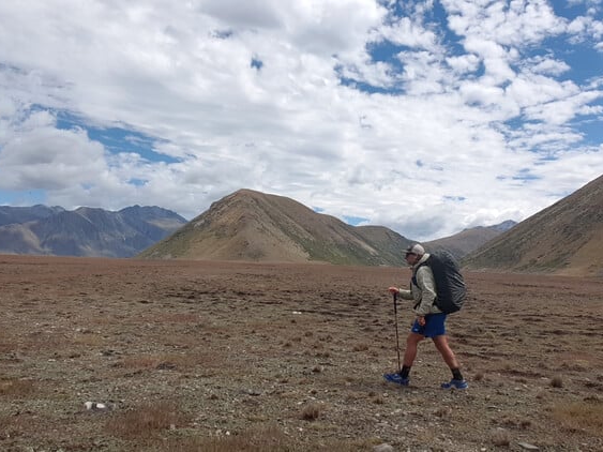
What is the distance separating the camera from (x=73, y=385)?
10.1 meters

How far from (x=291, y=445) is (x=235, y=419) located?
1.50 metres

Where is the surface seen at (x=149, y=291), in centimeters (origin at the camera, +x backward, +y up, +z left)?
(-3182, -425, 976)

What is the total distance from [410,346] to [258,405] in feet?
12.0

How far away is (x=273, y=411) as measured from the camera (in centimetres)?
867

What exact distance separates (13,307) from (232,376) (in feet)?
48.8

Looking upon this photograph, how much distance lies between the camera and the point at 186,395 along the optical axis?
374 inches

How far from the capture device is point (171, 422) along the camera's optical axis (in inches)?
304

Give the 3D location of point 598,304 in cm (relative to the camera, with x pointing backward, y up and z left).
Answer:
(-3482, -578, -2173)

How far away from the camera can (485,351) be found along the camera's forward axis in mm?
15792

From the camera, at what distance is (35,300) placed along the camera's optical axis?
79.9 feet

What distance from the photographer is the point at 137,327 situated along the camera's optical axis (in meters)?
18.2

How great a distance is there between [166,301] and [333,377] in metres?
17.7

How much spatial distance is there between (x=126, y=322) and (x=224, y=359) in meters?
7.45

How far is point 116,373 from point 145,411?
11.4 feet

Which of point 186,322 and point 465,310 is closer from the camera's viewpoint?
point 186,322

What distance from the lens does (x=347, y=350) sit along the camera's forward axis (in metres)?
15.1

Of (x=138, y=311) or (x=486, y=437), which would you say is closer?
(x=486, y=437)

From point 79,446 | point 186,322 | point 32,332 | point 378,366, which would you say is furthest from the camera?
point 186,322

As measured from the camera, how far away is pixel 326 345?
1606cm

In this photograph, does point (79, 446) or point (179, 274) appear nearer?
point (79, 446)

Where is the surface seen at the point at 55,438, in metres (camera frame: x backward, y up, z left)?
(-7.02, -3.00, 3.47)

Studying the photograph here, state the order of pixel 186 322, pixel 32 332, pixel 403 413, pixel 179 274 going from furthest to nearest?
pixel 179 274 → pixel 186 322 → pixel 32 332 → pixel 403 413
